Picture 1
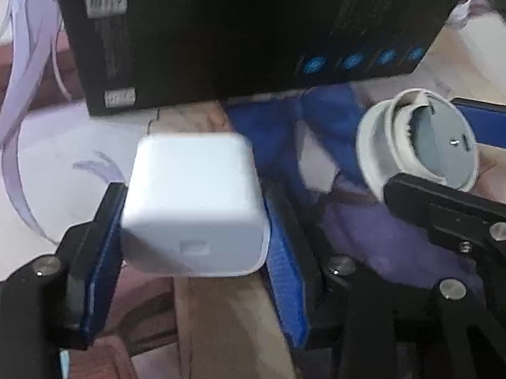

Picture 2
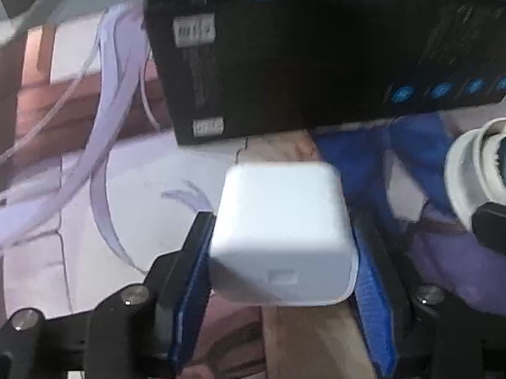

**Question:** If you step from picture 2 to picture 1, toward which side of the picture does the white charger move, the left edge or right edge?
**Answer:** left edge

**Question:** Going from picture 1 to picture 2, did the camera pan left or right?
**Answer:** left

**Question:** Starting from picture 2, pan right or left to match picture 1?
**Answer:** right

